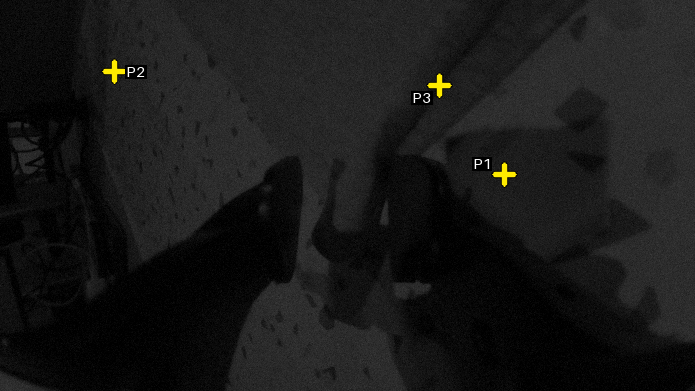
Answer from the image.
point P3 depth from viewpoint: 9.8 cm
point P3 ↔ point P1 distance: 3.6 cm
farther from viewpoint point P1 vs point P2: point P2
